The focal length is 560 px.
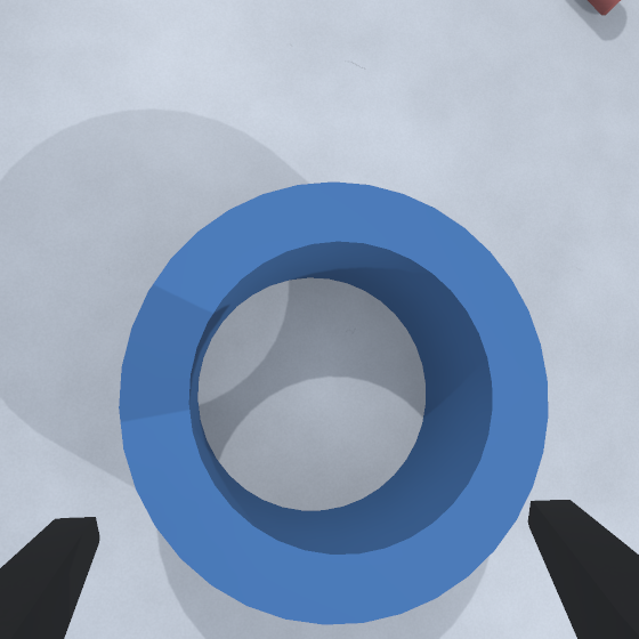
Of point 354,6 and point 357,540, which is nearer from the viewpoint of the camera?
point 357,540

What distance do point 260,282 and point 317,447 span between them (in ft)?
0.189

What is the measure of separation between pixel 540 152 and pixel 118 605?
0.688 ft

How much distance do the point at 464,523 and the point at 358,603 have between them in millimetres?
32

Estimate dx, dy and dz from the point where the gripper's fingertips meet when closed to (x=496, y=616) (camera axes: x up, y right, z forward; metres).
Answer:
(-0.060, 0.060, 0.078)

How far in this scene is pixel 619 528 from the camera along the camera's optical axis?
0.196 meters

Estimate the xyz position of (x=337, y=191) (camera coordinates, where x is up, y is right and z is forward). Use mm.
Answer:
(33, 5, 142)

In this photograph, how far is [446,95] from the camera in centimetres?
20.5

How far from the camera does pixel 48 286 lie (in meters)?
0.173

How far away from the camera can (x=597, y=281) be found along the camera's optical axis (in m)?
0.206

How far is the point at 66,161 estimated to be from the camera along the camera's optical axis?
0.587ft

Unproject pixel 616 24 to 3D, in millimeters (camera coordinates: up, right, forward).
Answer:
(117, 118, 221)

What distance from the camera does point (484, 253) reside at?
0.147 metres

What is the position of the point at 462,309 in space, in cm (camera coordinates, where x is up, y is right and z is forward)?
(0.3, 3.8, 14.6)

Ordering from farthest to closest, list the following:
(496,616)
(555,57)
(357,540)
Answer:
(555,57) > (496,616) > (357,540)

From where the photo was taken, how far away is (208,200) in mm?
185

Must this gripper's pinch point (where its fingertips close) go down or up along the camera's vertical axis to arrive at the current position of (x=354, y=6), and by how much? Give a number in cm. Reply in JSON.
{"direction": "up", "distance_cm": 15.2}

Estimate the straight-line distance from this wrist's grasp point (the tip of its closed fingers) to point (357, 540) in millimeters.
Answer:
42

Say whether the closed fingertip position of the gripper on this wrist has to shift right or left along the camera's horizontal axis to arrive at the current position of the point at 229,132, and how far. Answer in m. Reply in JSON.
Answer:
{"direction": "left", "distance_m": 0.030}

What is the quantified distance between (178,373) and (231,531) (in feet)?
0.125

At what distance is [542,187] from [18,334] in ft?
0.611

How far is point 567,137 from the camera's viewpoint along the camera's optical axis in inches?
8.33

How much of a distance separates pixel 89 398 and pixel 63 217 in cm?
5.8

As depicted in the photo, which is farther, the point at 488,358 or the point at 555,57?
the point at 555,57

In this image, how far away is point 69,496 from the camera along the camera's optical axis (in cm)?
16.7

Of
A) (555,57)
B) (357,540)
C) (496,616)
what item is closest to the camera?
(357,540)
